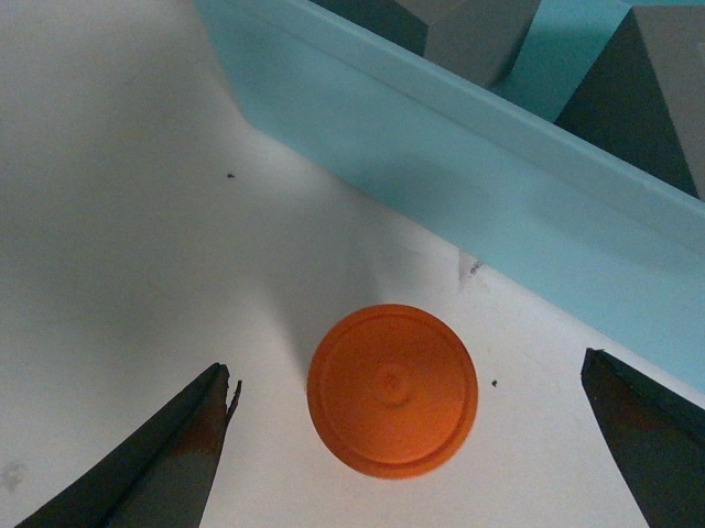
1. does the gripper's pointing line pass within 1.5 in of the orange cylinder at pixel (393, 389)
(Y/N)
Y
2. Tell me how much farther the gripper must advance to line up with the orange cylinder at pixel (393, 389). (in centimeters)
Estimated 0.9 cm.
